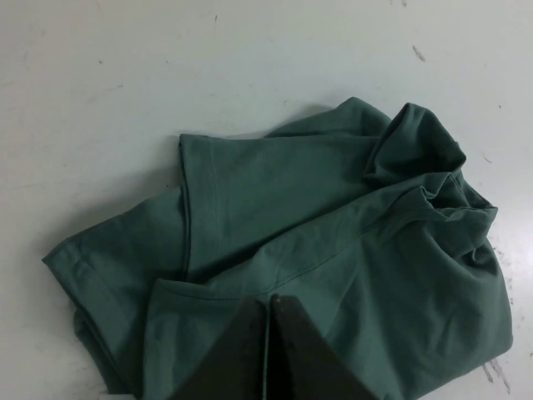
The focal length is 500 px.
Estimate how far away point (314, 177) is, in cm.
41.6
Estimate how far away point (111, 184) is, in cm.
38.7
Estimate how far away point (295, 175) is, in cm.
41.4
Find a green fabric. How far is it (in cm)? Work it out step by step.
Pixel: (329, 213)
Endpoints: (76, 315), (489, 225)
Size in the image = √((489 - 76)² + (315 - 225)²) = 423 px
Actual size ≈ 31.8 cm
Depth = focal length × actual size / size in the image = 500 × 31.8 / 423 = 37.6 cm
